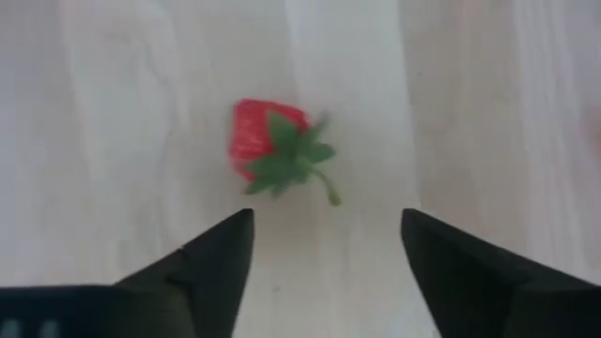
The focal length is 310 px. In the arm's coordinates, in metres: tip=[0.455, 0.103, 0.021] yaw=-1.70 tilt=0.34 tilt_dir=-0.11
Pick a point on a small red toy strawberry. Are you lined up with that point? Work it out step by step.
Small red toy strawberry: pixel (278, 150)
Going straight down, the gripper lands at: (326, 214)
Gap right in the image ≈ -0.021 m
Gap up in the image ≈ 0.028 m
Image right, in the arm's axes = (cos(yaw), sin(yaw)) = (cos(-1.70), sin(-1.70)) = (-0.129, -0.992)
Image up, in the arm's axes = (-sin(yaw), cos(yaw)) = (0.992, -0.129)
Move = gap right × image right + gap up × image up = -0.021 × (-0.129, -0.992) + 0.028 × (0.992, -0.129) = (0.030, 0.017) m
New position = tip + move = (0.455, 0.103) + (0.030, 0.017) = (0.485, 0.120) m
Distance to move = √(0.030² + 0.017²) = 0.034 m
Lined up (within 0.02 m)? 0.034 ≥ 0.02, so no
